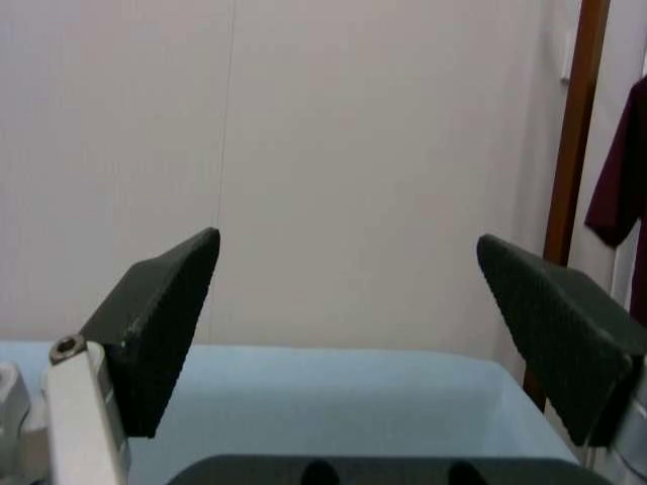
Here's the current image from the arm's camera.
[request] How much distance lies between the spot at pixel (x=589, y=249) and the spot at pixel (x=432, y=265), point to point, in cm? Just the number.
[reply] 52.4
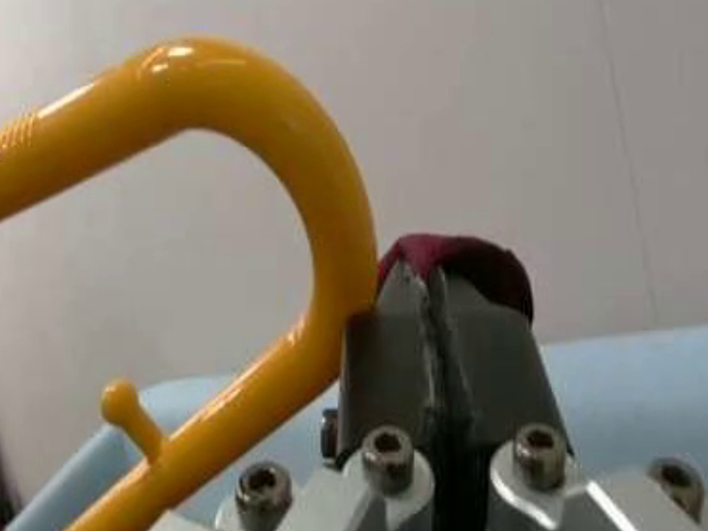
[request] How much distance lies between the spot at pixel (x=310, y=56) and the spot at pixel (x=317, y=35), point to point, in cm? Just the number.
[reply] 2.5
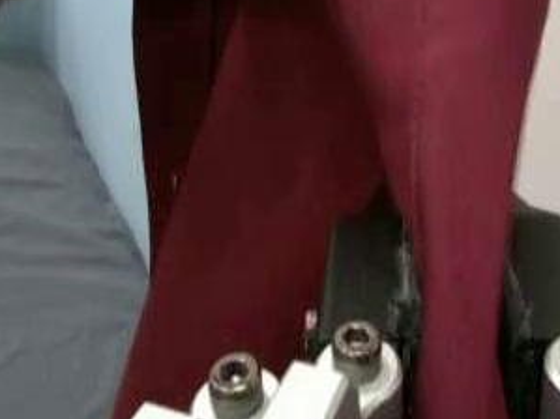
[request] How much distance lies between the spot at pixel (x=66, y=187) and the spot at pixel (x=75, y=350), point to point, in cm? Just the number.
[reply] 24.5
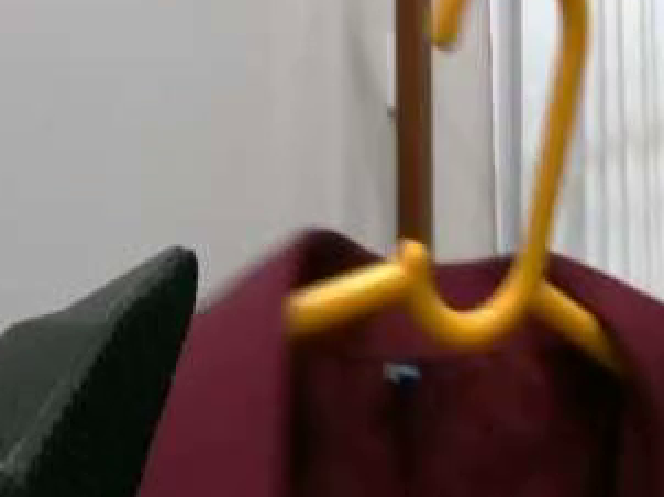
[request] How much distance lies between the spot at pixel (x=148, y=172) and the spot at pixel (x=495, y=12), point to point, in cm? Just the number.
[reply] 77.1
